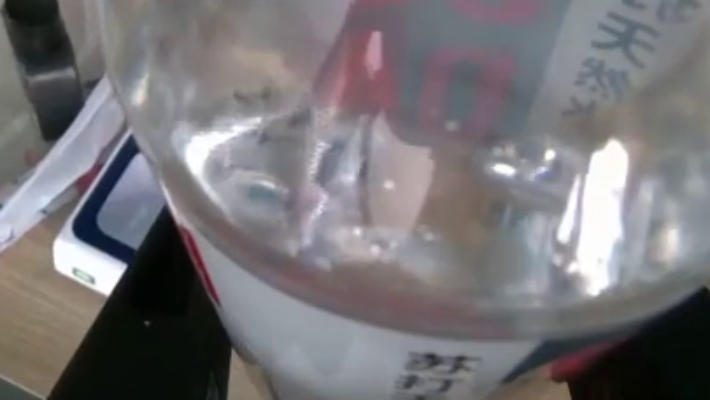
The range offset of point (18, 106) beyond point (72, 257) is 6.1 centimetres.
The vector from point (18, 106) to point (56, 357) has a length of 20.2 centimetres.
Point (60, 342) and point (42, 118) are 16.4 centimetres apart.
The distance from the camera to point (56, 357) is 40.0 centimetres.
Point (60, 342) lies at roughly 40.3 centimetres from the camera.
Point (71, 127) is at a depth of 38.6 centimetres.
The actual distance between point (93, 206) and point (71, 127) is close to 5.8 centimetres.
